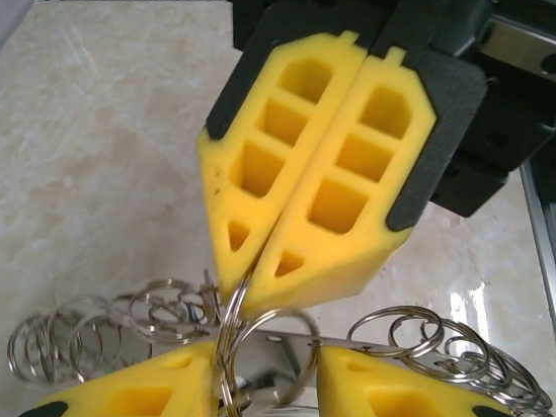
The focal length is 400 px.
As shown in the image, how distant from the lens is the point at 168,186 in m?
0.43

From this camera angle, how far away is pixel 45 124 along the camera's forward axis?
0.50 m

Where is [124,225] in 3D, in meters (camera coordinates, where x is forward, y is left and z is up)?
(0.410, 0.160, -0.018)

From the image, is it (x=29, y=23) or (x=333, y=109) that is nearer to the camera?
(x=333, y=109)

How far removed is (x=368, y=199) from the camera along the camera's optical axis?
0.08 meters

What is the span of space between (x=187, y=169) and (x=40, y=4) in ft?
1.54

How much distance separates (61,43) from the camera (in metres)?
0.59

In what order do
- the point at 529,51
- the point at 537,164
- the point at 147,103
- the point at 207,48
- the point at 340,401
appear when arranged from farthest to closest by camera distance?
the point at 207,48 → the point at 147,103 → the point at 537,164 → the point at 529,51 → the point at 340,401

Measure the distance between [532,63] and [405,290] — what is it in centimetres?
28.0

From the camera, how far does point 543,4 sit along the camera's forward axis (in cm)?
9.6

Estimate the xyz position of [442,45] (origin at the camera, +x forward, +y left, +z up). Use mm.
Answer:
(87, -35, 35)

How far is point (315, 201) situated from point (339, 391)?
38 mm

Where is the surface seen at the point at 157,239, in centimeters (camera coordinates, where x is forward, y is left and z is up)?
(39.8, 12.2, -3.1)

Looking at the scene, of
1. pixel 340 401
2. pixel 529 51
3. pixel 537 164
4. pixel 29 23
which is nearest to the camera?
pixel 340 401

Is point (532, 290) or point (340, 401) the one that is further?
point (532, 290)

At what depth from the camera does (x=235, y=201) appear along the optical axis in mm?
84

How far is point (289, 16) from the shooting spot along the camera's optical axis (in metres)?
0.09

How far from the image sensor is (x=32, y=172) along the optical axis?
0.46 meters

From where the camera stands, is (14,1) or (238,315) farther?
(14,1)

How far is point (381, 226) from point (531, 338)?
0.33 metres

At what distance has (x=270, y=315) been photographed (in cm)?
9.0

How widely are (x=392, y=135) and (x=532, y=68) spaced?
4.5cm

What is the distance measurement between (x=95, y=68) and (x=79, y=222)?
0.843 feet
